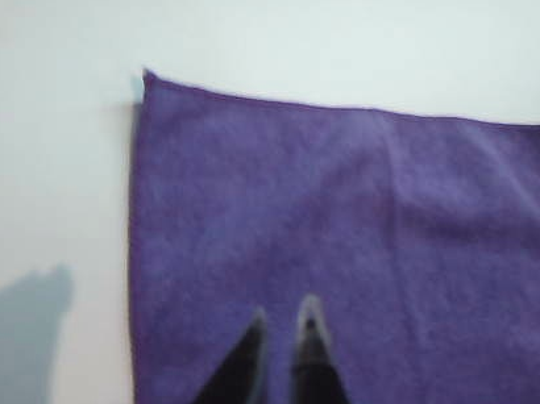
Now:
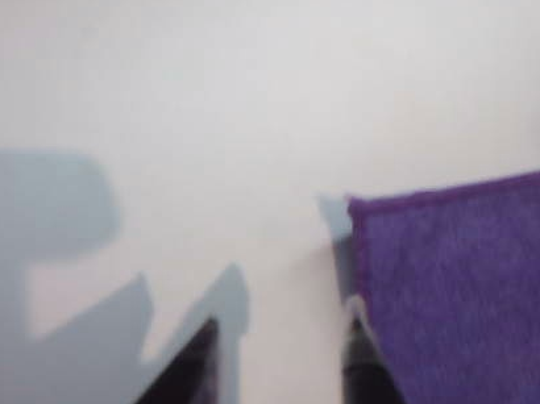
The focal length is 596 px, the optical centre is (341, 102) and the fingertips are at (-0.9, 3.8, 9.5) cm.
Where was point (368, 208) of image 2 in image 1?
[157, 81]
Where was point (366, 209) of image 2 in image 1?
[156, 81]
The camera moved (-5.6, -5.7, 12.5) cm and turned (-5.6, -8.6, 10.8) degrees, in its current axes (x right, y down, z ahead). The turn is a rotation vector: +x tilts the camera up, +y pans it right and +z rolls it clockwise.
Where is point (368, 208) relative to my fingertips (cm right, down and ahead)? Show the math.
Same point in image 1: (157, 81)
Lens distortion: small
With the camera's turn undone = (157, 81) rotated by (5.6, 8.6, -10.8) degrees = (244, 50)
Parallax in y = 50 - 208 = -158 px
Pixels from centre = 50 - 102 = -52 px
Depth = (focal length * move down - pixels from centre * move ahead) / parallax = (596 * (-5.7) - (-52) * 12.5) / (-158) = (-3397.2 - (-650)) / (-158) = -2747.2 / (-158) = 17.4 cm
Right of the camera = (x - centre x) * depth / focal length = (368 - 341) * 17.4 / 596 = 0.8 cm
Down from the camera = (y - centre y) * depth / focal length = (208 - 102) * 17.4 / 596 = 3.1 cm
Offset = (right, down, depth) - fingertips = (0.8, 3.1, 17.4) - (-0.9, 3.8, 9.5) = (1.7, -0.7, 7.9) cm
Between the fingers? no
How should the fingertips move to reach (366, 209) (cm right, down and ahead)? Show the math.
Same point in image 1: (156, 81)
Lens distortion: small
With the camera's turn undone = (156, 81) rotated by (5.6, 8.6, -10.8) degrees = (243, 50)
Parallax in y = 50 - 209 = -159 px
Pixels from centre = 50 - 102 = -52 px
Depth = (focal length * move down - pixels from centre * move ahead) / parallax = (596 * (-5.7) - (-52) * 12.5) / (-159) = (-3397.2 - (-650)) / (-159) = -2747.2 / (-159) = 17.3 cm
Right of the camera = (x - centre x) * depth / focal length = (366 - 341) * 17.3 / 596 = 0.7 cm
Down from the camera = (y - centre y) * depth / focal length = (209 - 102) * 17.3 / 596 = 3.1 cm
Offset = (right, down, depth) - fingertips = (0.7, 3.1, 17.3) - (-0.9, 3.8, 9.5) = (1.6, -0.7, 7.8) cm
Between the fingers? no
